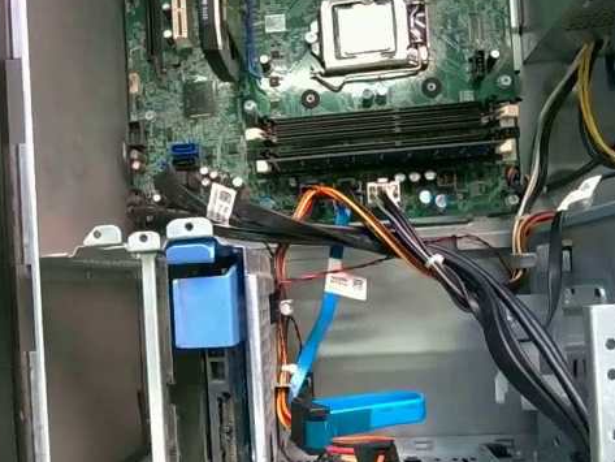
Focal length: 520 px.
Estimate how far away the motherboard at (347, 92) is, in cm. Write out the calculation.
True span ≈ 24.2 cm
Endpoints: (129, 92), (516, 92)
Apparent span = 516 - 129 = 387 px
Depth = focal length × true span / apparent span = 520 × 24.2 / 387 = 32.5 cm
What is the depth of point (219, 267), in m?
0.200
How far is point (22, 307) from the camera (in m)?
0.188
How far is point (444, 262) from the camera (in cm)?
26.5
